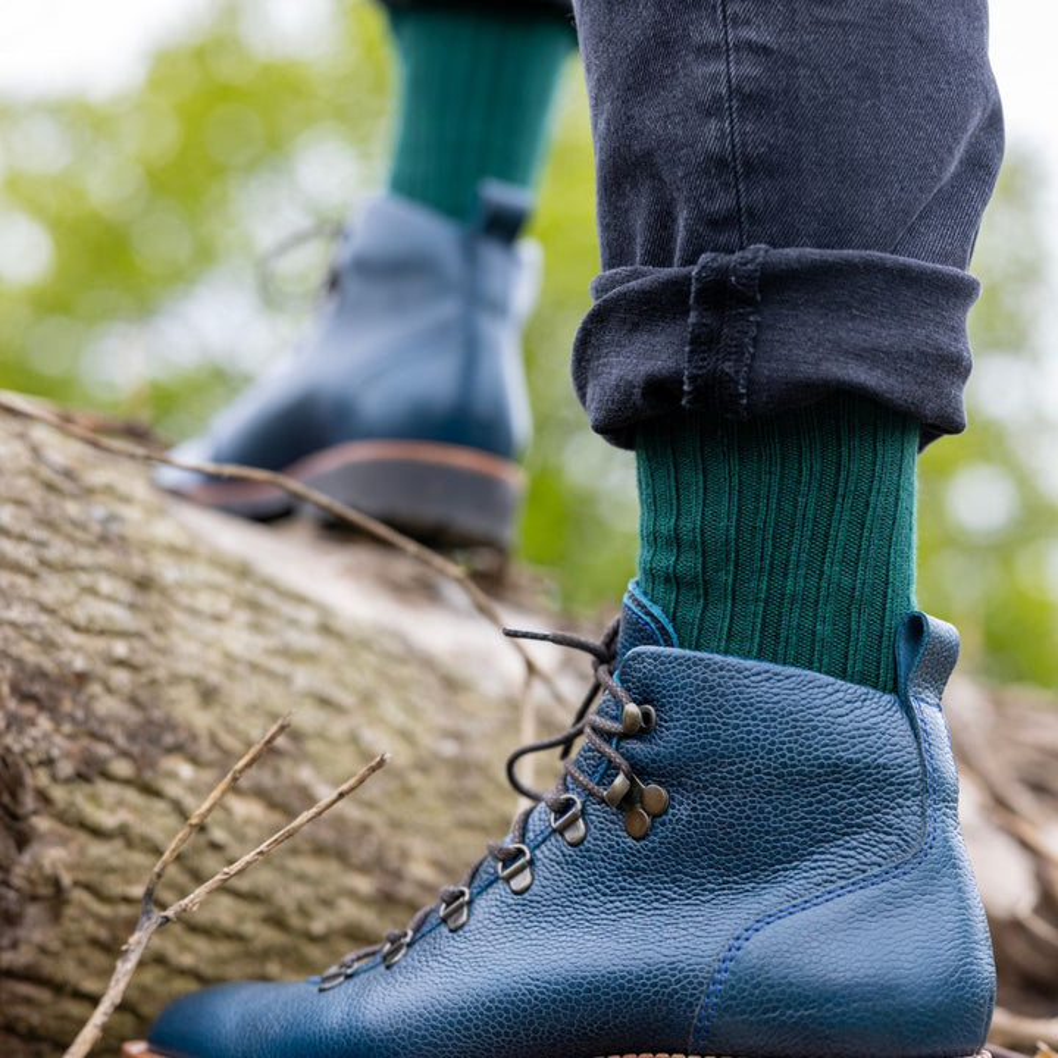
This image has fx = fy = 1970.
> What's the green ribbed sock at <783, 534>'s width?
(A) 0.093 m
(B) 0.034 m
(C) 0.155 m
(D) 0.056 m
A
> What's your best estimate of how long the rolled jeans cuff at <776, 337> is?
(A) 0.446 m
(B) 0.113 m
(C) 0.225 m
B
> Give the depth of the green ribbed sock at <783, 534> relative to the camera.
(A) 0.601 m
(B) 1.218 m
A
